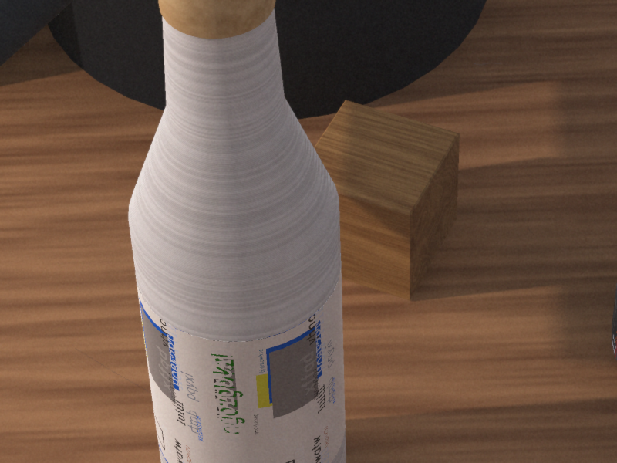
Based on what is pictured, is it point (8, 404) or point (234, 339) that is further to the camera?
point (8, 404)

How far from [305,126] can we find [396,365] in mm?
128

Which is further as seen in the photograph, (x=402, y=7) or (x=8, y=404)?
(x=402, y=7)

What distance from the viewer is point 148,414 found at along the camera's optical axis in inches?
27.41

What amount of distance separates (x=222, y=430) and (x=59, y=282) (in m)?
0.164

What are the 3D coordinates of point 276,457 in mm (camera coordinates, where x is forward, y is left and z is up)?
(607, 10, -68)

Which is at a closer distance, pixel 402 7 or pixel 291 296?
pixel 291 296

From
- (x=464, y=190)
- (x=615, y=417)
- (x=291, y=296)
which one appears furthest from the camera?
(x=464, y=190)

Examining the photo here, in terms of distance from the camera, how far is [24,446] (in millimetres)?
688

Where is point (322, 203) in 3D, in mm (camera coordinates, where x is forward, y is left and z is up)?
(558, -4, 8)

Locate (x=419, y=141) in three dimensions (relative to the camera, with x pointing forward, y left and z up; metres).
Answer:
(0.721, -0.040, 0.032)

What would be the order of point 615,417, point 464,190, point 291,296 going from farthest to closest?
point 464,190
point 615,417
point 291,296

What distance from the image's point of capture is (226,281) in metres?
0.549

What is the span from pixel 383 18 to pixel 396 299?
0.379ft

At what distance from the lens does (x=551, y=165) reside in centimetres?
77.5

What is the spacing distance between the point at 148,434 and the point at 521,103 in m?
0.215

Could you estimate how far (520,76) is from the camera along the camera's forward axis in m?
0.811

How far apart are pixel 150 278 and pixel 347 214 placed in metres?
0.159

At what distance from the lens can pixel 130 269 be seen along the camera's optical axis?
744 mm

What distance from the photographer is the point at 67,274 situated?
74.3 cm

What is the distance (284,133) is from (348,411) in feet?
0.589

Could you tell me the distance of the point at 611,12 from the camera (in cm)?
83.7

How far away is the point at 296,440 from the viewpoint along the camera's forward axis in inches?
23.85
